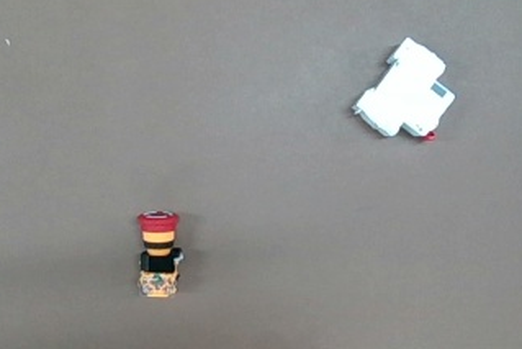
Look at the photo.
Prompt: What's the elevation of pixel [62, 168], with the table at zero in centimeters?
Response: 0.0

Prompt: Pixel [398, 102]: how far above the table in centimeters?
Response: 3.3

